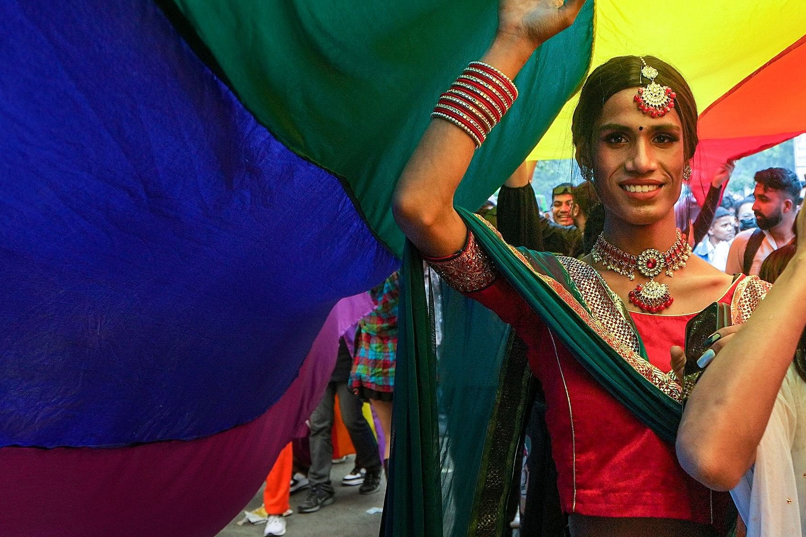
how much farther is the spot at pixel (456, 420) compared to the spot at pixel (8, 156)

0.57 metres

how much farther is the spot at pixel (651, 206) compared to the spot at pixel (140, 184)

0.30 metres

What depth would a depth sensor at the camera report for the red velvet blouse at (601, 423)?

1.79 metres

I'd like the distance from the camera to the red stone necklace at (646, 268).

1.98 metres

